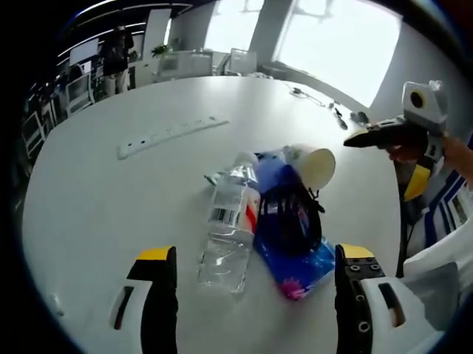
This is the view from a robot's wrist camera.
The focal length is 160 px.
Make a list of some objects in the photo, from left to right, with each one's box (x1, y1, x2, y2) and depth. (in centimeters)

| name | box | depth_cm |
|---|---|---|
| white power strip | [118, 117, 229, 160] | 25.5 |
| office chair | [156, 51, 192, 82] | 132.3 |
| office chair | [185, 52, 214, 77] | 142.7 |
| clear plastic bottle | [199, 153, 260, 293] | 15.1 |
| office chair | [214, 53, 230, 76] | 188.5 |
| office chair | [225, 49, 257, 76] | 159.0 |
| blue plastic packet | [253, 153, 335, 300] | 16.2 |
| white paper cup | [283, 144, 336, 192] | 22.5 |

